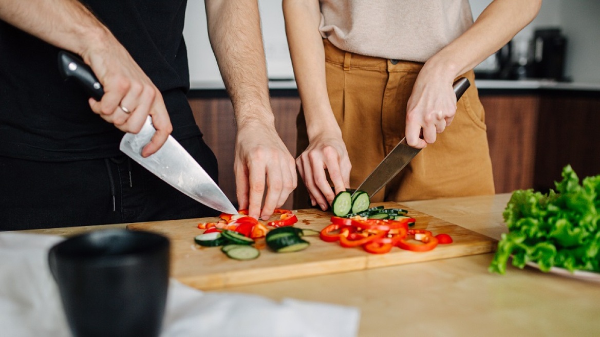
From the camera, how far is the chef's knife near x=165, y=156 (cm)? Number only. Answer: 107.0
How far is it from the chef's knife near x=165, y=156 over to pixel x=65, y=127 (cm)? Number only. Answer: 15.1
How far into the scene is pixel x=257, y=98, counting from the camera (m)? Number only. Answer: 1.189
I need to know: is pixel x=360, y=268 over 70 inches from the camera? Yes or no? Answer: no
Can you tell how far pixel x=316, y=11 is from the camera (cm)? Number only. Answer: 131.0
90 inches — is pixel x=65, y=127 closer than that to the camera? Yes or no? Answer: yes
